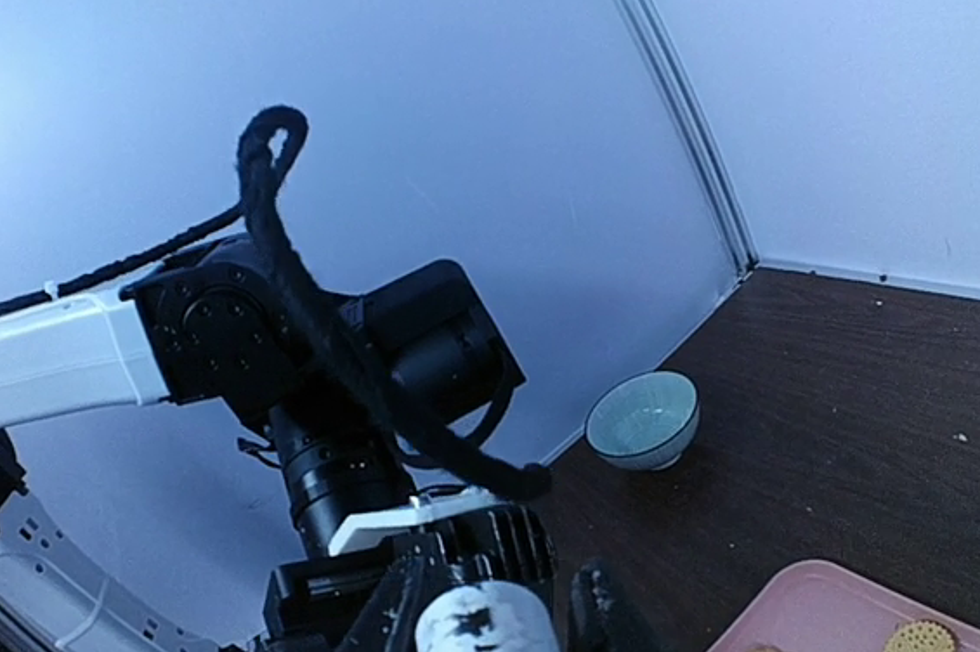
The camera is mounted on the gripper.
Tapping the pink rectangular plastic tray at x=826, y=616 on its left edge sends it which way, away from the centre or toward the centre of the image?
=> away from the centre
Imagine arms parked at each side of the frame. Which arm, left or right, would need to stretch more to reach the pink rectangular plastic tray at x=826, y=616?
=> left
